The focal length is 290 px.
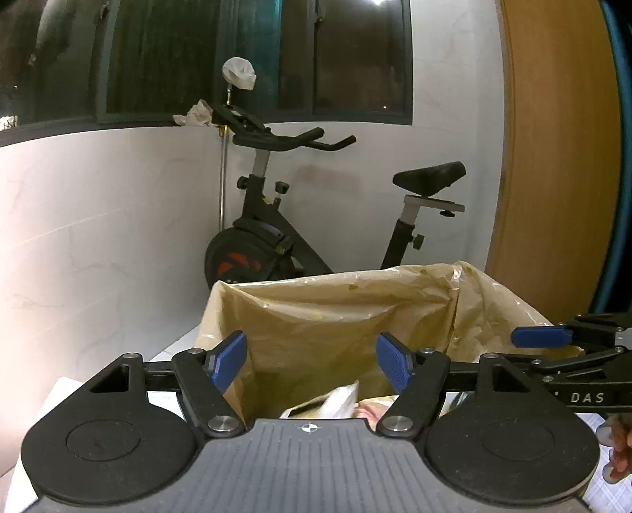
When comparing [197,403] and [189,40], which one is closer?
[197,403]

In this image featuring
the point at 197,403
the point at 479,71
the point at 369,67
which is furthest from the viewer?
the point at 369,67

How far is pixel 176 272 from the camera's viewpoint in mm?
1184

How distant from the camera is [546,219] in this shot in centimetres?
46.3

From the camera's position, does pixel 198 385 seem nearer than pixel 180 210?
Yes

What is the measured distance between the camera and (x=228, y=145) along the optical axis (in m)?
1.281

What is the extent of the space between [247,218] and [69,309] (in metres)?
0.766

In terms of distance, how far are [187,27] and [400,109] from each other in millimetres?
1072

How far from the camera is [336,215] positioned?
1.250 m

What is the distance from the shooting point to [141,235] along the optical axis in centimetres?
99.4

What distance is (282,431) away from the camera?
0.058 m

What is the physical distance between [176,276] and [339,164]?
84.1 centimetres

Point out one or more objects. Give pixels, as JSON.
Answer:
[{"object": "windows", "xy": [253, 59]}]

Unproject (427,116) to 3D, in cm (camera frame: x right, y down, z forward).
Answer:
(45.5, -59.3, 100.8)

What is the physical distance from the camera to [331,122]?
3.807 feet

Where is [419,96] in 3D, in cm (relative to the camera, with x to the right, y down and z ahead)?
(43.2, -68.4, 100.8)

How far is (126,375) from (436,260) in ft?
3.910

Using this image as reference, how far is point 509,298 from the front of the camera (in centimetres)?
25.0
